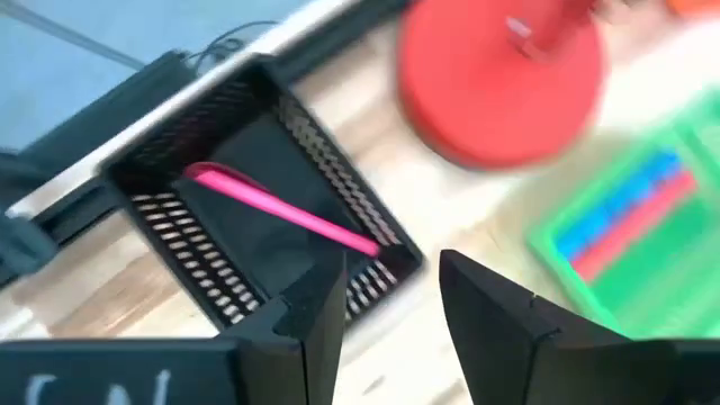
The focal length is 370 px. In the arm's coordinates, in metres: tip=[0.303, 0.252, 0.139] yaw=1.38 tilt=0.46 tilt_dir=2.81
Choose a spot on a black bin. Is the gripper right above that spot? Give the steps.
Black bin: at (243, 214)
Spot straight below the gripper: (363, 255)
Gap right in the image ~ -0.083 m
Gap up in the image ~ 0.028 m
Image right, in the arm's axes = (cos(yaw), sin(yaw)) = (cos(1.38), sin(1.38)) = (0.190, 0.982)
Image up, in the arm's axes = (-sin(yaw), cos(yaw)) = (-0.982, 0.190)
Move = gap right * image right + gap up * image up = -0.083 * (0.190, 0.982) + 0.028 * (-0.982, 0.190) = (-0.043, -0.076) m
New position = tip + move = (0.303, 0.252) + (-0.043, -0.076) = (0.260, 0.176) m
Length of the move = sqrt((-0.043)**2 + (-0.076)**2) = 0.087 m
Lined up (within 0.02 m)? 0.087 >= 0.02, so no
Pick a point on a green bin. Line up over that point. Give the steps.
Green bin: at (650, 268)
Spot straight below the gripper: (363, 255)
Gap right in the image ~ 0.215 m
Gap up in the image ~ -0.010 m
Image right, in the arm's axes = (cos(yaw), sin(yaw)) = (cos(1.38), sin(1.38)) = (0.190, 0.982)
Image up, in the arm's axes = (-sin(yaw), cos(yaw)) = (-0.982, 0.190)
Move = gap right * image right + gap up * image up = 0.215 * (0.190, 0.982) + (-0.010) * (-0.982, 0.190) = (0.051, 0.209) m
New position = tip + move = (0.303, 0.252) + (0.051, 0.209) = (0.354, 0.461) m
Length of the move = sqrt(0.051**2 + 0.209**2) = 0.215 m
Lined up to begin with (within 0.02 m)? 0.215 >= 0.02, so no
